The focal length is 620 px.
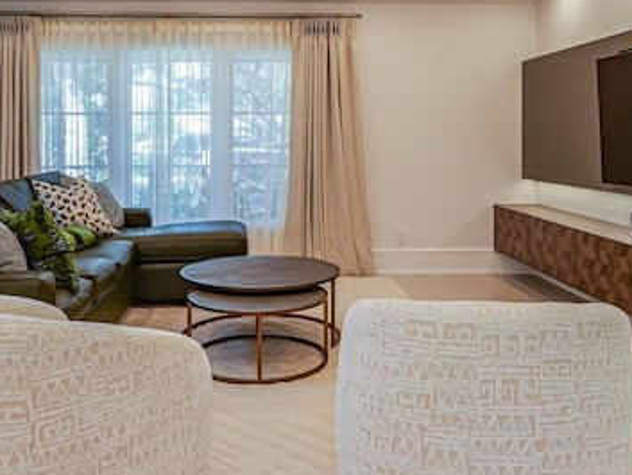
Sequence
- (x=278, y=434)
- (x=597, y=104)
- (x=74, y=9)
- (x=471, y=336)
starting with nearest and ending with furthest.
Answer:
1. (x=471, y=336)
2. (x=278, y=434)
3. (x=597, y=104)
4. (x=74, y=9)

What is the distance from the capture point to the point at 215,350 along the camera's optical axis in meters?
3.66

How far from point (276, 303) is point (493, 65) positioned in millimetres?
3594

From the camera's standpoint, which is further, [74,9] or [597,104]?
[74,9]

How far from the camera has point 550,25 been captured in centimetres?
536

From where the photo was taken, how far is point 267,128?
553cm

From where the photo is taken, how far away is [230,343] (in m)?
3.78

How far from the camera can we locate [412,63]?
18.3 feet

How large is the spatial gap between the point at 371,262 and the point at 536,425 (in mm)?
4054

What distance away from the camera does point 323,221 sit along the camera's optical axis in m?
5.52

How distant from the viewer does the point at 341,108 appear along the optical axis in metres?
5.42

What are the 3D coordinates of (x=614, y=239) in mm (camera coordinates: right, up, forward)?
(1821, 3, 3843)

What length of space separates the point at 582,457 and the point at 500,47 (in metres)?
4.79

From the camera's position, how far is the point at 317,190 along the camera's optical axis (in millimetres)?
5475

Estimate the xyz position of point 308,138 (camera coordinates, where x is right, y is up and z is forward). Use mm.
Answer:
(-65, 890, 5449)

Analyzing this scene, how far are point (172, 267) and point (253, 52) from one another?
2.16 metres

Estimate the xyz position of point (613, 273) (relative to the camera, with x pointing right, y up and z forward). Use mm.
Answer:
(1794, -201, 3834)

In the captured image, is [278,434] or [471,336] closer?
[471,336]

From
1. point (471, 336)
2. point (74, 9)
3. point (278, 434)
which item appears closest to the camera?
point (471, 336)

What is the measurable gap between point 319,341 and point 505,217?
97.6 inches

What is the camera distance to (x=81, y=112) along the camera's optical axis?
538 cm

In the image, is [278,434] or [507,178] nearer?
[278,434]

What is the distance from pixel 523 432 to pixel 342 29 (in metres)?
4.49
